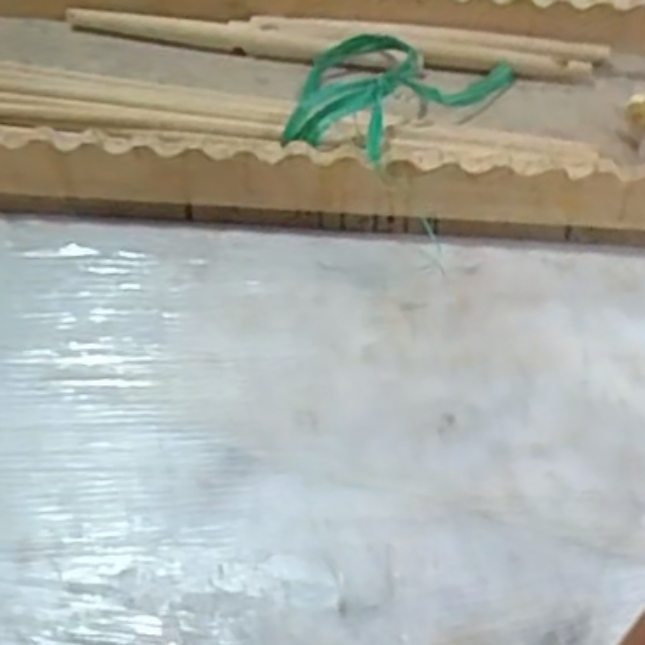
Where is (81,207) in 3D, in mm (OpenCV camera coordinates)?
(-203, -96, 880)

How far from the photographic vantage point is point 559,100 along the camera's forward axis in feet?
3.387

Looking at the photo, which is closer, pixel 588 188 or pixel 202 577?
pixel 202 577

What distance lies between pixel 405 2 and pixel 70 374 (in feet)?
1.939

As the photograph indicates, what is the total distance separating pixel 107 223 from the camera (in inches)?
34.39

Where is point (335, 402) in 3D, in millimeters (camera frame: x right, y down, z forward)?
(9, 56, 704)

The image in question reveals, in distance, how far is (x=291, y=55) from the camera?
3.547ft

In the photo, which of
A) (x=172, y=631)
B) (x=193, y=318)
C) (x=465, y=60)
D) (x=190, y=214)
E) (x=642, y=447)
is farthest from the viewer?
(x=465, y=60)

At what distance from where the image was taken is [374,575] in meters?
0.595

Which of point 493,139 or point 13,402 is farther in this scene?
point 493,139

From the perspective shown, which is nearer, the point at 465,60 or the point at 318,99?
the point at 318,99

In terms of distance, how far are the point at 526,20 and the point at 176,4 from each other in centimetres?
36.7

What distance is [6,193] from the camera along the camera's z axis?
0.877 meters

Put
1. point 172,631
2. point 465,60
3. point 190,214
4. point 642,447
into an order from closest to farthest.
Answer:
point 172,631
point 642,447
point 190,214
point 465,60

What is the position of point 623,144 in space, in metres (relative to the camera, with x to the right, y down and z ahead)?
(0.277, -0.163, 0.942)

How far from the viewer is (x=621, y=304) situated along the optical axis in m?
0.812

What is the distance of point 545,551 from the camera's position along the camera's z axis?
613 millimetres

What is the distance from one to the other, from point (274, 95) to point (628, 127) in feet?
1.104

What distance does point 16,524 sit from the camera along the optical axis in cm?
62.4

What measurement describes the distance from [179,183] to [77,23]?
35.1cm

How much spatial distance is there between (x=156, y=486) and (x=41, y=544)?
0.259 feet

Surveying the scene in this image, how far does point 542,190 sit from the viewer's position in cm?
84.9

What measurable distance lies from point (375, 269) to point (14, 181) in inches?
12.16
